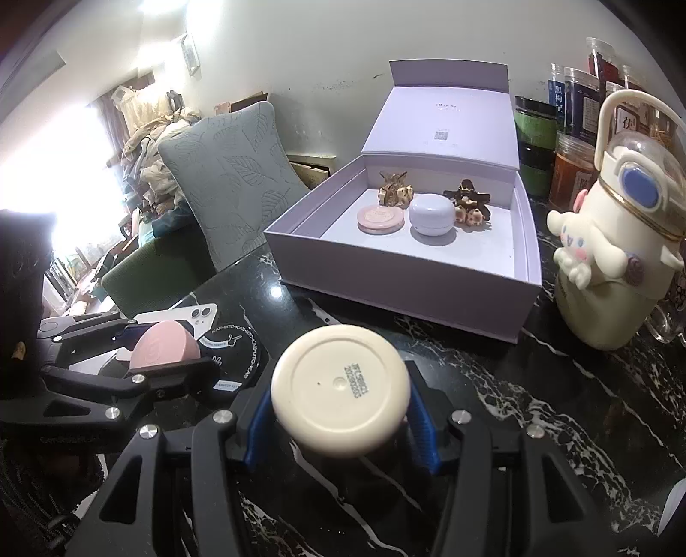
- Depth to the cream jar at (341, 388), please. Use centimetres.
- 8.8 centimetres
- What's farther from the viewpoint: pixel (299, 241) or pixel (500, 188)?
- pixel (500, 188)
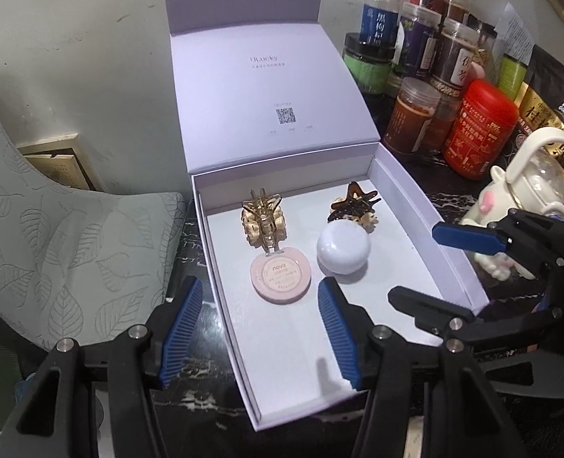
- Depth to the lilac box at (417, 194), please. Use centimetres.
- 25.2 centimetres
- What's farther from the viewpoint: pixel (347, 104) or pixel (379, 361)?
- pixel (347, 104)
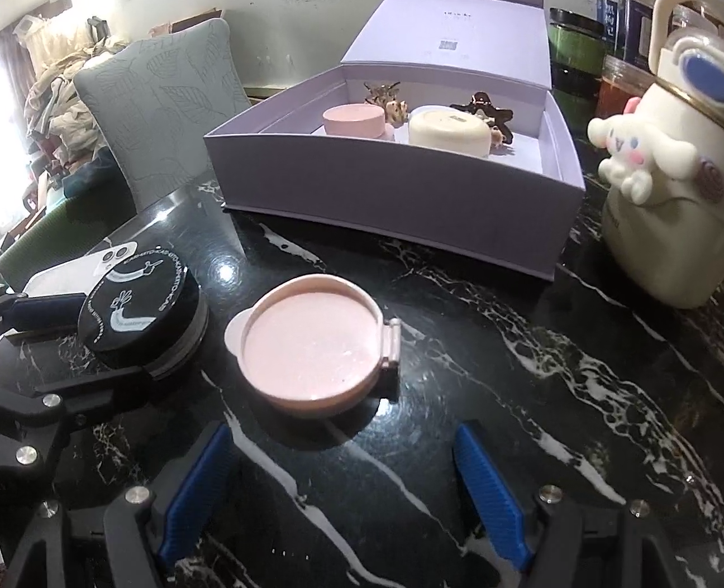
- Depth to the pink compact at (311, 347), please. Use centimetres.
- 12.7 centimetres
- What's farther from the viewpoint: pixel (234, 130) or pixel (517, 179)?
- pixel (234, 130)
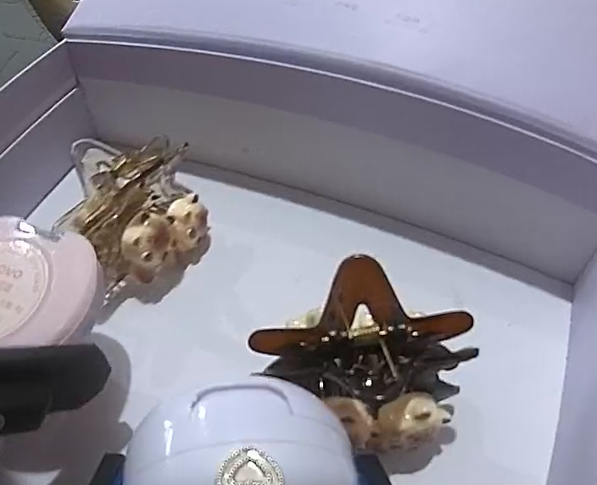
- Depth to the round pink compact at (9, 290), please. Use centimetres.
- 11.8 centimetres
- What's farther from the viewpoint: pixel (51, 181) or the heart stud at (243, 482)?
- pixel (51, 181)
